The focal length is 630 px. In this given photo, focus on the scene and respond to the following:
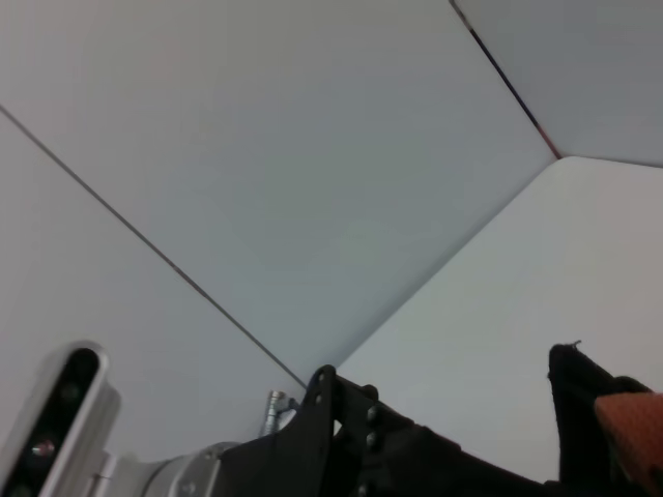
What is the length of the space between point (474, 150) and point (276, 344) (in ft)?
1.058

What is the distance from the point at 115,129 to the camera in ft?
2.015

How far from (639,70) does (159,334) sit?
52.9cm

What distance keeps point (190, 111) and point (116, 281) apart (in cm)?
19.1

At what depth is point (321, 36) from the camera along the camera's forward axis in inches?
25.56

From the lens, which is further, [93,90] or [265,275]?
[265,275]

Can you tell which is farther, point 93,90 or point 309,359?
point 309,359

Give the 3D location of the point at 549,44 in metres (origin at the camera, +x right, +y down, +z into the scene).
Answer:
(0.201, -0.197, 0.604)

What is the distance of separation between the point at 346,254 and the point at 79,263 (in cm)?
28.3

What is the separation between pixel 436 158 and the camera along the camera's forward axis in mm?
722

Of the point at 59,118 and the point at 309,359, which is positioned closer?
the point at 59,118

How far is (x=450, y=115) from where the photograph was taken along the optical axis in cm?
71.3

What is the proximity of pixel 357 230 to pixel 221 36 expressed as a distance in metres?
0.251

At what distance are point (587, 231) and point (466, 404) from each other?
8.10 inches

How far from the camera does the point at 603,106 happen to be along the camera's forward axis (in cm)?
60.7

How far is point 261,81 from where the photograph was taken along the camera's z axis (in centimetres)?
64.3

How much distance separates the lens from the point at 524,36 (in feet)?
2.061

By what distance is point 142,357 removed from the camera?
0.682m

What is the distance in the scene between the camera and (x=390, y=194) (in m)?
0.717

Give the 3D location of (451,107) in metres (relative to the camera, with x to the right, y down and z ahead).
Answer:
(0.127, -0.162, 0.711)

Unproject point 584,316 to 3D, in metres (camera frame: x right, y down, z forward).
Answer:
(0.201, 0.054, 0.516)
